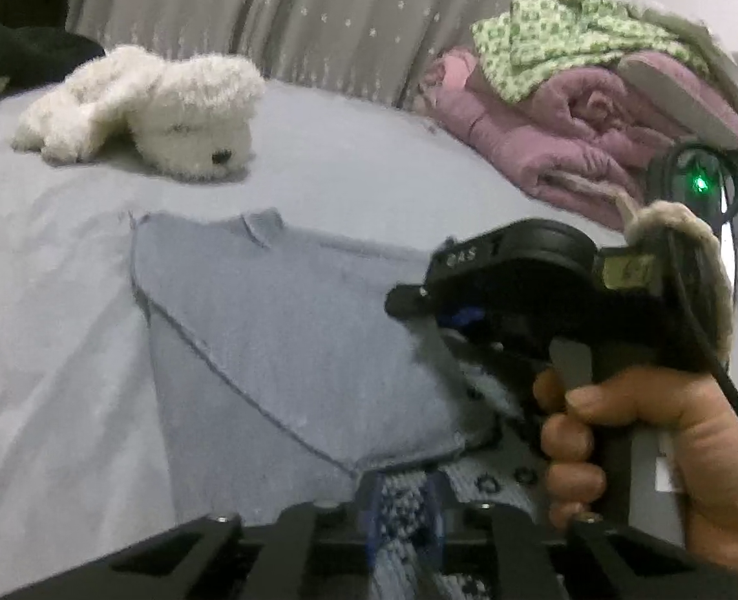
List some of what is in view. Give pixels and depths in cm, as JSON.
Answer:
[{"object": "green cloth", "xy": [574, 35], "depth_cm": 85.5}, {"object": "pink quilt", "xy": [568, 125], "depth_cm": 81.1}, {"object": "bed", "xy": [6, 326], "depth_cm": 18.0}]

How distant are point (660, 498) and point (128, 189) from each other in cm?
39.3

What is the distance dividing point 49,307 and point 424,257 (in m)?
0.273

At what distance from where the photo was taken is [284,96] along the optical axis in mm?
970

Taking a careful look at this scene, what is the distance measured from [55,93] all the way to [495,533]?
55.8cm

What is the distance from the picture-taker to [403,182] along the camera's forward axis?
1.946ft

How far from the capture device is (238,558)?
0.078m

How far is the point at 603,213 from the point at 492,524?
0.907 metres

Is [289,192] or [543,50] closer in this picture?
[289,192]

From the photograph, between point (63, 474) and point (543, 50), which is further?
point (543, 50)

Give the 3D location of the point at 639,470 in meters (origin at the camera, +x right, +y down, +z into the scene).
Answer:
(0.101, 0.061, 0.152)

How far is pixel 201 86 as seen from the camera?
0.371 m

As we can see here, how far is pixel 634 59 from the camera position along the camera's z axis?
0.738 meters

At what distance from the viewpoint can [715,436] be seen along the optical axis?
13.3cm

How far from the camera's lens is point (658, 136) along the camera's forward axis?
0.814 m

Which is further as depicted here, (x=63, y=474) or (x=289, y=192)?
(x=289, y=192)

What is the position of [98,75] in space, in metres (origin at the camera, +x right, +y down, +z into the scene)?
(-0.291, -0.250, 0.422)

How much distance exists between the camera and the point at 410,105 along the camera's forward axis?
2186 mm
